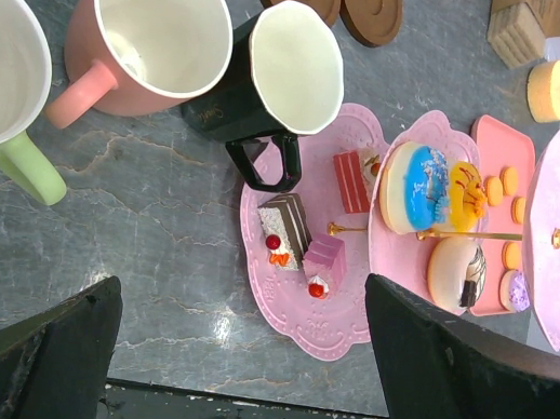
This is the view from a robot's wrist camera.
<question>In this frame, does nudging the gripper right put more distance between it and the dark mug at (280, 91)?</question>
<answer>no</answer>
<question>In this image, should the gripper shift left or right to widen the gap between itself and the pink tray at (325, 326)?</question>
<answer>left</answer>
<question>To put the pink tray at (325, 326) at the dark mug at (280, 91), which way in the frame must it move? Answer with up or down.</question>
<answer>up</answer>
